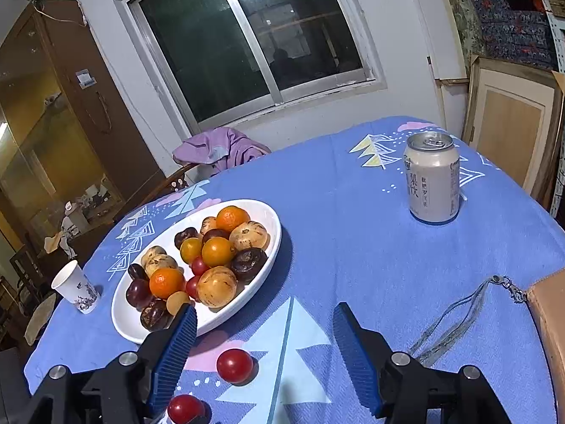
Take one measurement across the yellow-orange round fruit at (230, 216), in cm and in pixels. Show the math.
True size: about 4.2 cm
Edge pixels: (217, 226), (243, 209)
Size in the image = sqrt((243 - 217)^2 + (226 - 209)^2) = 31 px
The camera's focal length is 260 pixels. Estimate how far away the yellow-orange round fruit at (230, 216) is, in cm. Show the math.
Depth = focal length * true size / size in the image = 260 * 4.2 / 31 = 35.2 cm
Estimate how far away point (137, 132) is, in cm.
132.3
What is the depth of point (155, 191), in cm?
115.1
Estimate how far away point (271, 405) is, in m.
0.178
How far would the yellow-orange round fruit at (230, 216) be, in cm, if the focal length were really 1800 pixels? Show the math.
Depth = focal length * true size / size in the image = 1800 * 4.2 / 31 = 243.9 cm
